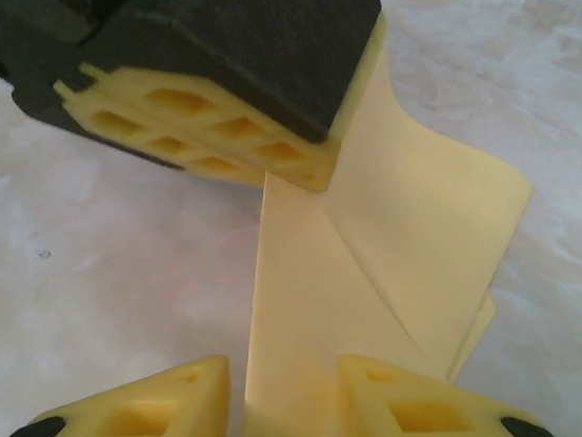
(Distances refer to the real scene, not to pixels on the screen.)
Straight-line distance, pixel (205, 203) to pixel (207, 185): 0.9 centimetres.
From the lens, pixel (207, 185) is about 16.1 centimetres away.
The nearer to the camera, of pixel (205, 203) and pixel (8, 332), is pixel (8, 332).
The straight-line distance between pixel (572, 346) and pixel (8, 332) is 17.1 centimetres.
